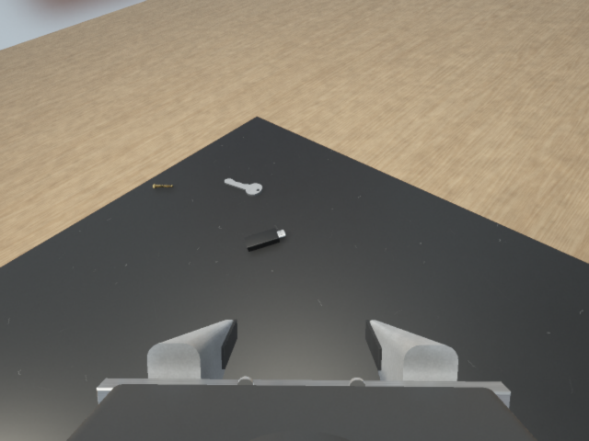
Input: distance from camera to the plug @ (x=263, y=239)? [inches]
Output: 12.5
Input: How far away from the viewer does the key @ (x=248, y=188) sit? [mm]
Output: 377
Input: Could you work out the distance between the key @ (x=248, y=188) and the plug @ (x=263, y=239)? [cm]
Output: 8.4
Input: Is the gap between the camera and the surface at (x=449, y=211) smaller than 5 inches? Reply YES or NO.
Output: NO
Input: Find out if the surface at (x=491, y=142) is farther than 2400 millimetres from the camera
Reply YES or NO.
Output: NO
